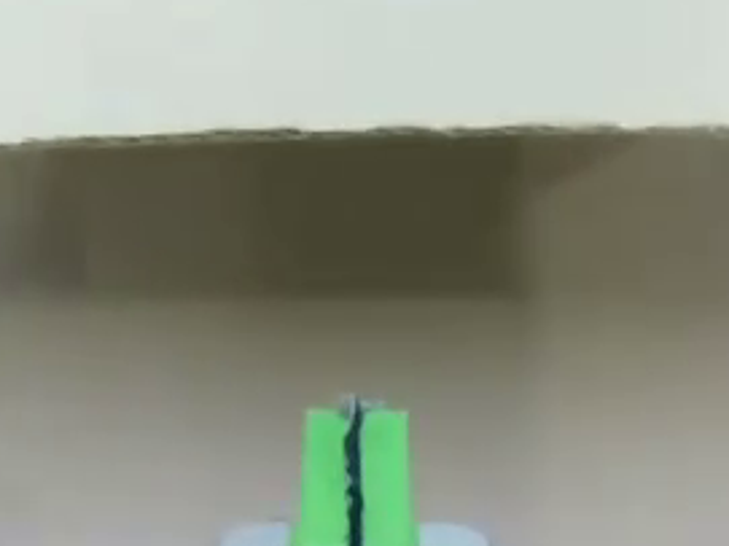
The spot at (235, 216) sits 0.294 m from the camera.
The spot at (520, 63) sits 0.182 m from the camera.
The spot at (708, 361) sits 0.271 m from the camera.
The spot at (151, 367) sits 0.268 m from the camera.
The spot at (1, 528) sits 0.242 m from the camera.
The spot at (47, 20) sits 0.188 m from the camera.
